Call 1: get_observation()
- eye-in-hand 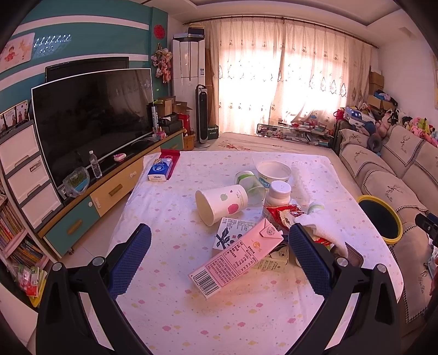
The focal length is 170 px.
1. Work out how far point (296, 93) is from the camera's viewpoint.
232.1 centimeters.
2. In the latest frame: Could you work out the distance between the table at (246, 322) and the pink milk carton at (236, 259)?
9.8 centimeters.
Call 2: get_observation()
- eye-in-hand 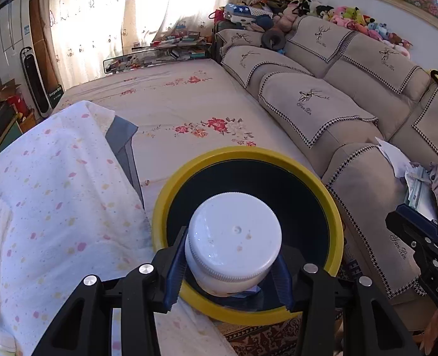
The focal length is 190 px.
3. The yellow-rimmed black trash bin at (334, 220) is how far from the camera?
21.3 centimeters.
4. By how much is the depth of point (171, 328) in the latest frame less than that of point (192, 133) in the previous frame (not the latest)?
236.7 centimeters.
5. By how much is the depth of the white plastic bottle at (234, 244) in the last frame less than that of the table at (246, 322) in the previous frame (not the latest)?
7.1 centimeters.
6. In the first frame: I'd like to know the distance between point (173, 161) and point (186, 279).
37.2 centimeters.
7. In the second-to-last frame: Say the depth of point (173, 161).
51.3 centimeters.
